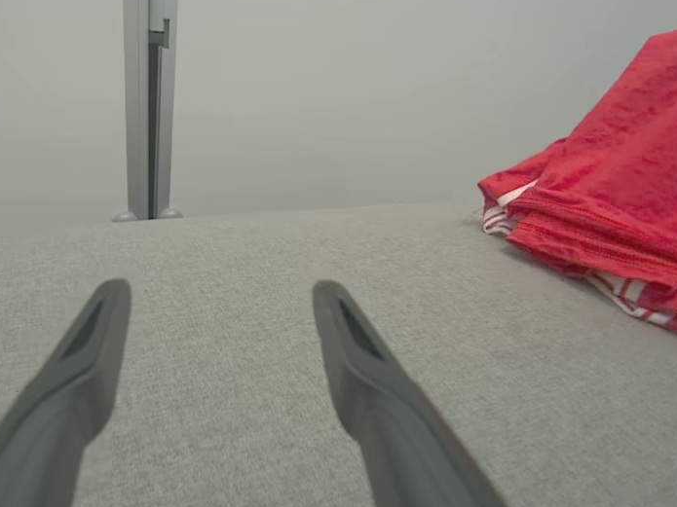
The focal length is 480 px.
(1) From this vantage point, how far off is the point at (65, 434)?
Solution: The point at (65, 434) has a depth from the camera of 6.3 cm.
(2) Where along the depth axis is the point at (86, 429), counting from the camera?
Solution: Measured from the camera, the point at (86, 429) is 7.1 cm away.
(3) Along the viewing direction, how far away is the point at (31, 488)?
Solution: The point at (31, 488) appears at a camera distance of 5.3 cm.
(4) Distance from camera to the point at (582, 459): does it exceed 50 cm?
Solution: no
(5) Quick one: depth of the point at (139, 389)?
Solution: The distance between the lens and the point at (139, 389) is 20.4 cm.
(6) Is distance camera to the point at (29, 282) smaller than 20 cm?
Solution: no
